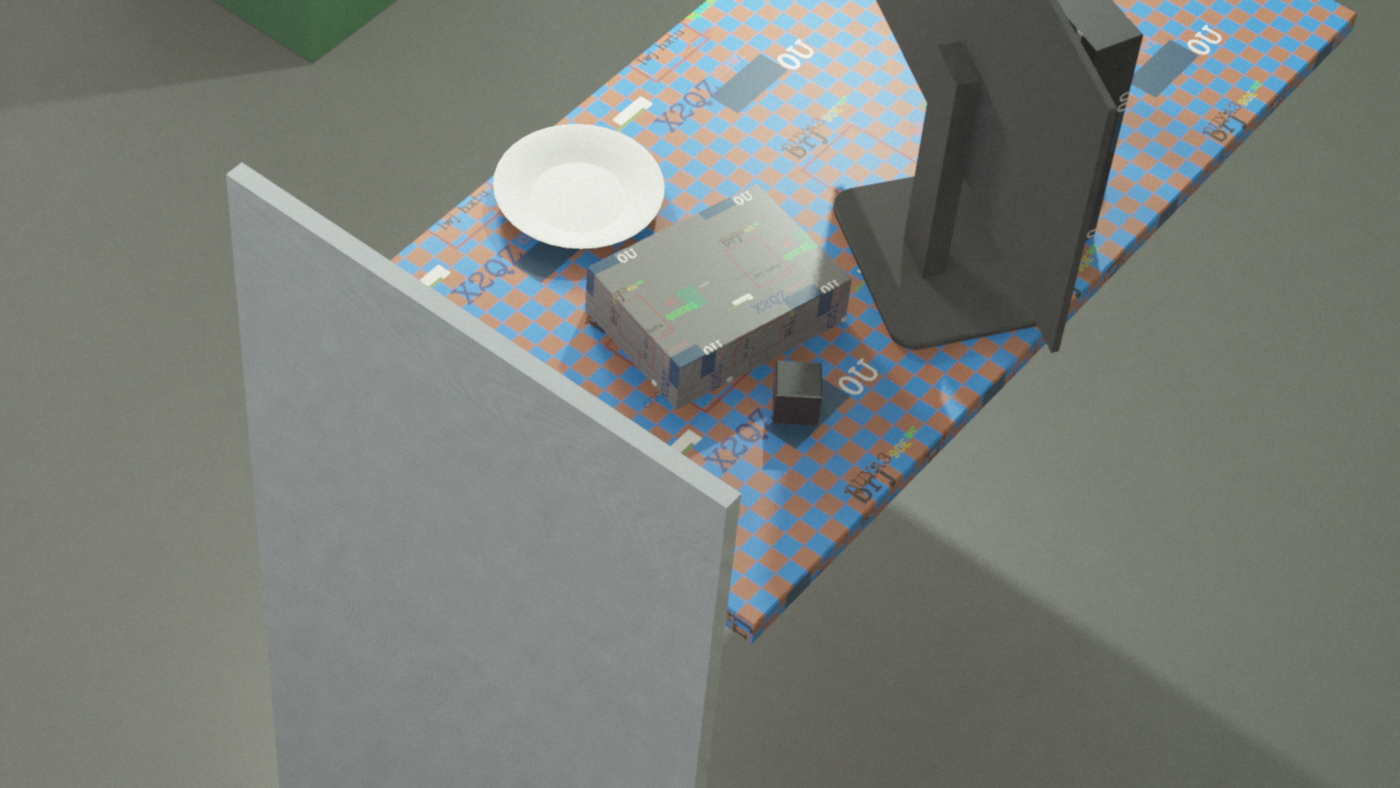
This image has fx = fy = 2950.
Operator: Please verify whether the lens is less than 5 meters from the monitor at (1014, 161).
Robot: yes
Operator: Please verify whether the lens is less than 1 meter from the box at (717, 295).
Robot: no
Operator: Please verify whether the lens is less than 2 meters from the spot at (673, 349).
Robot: no
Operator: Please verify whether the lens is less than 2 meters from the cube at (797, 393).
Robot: no
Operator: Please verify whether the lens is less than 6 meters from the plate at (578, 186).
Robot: yes
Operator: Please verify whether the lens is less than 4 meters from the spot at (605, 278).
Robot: yes
